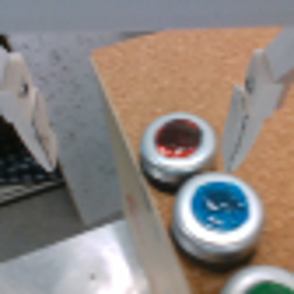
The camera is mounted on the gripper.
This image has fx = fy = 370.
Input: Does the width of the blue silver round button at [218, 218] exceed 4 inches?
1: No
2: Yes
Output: 1
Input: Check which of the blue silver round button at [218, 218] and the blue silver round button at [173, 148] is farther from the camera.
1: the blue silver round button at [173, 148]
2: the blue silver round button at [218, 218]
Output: 1
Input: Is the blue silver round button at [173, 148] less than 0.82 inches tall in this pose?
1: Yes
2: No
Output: 2
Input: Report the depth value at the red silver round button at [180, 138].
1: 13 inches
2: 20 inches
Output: 1
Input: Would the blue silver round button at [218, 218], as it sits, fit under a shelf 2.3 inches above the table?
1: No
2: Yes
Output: 2
